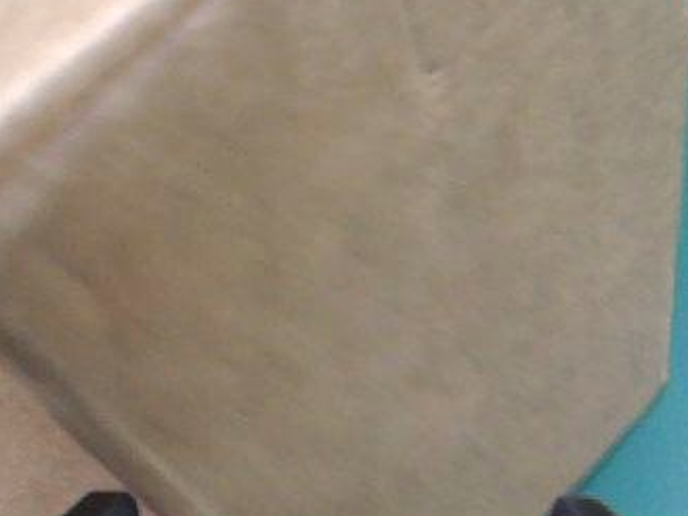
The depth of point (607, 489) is 9.2 inches.
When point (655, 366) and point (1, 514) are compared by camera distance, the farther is point (1, 514).
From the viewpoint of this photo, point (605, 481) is 9.2 inches away.
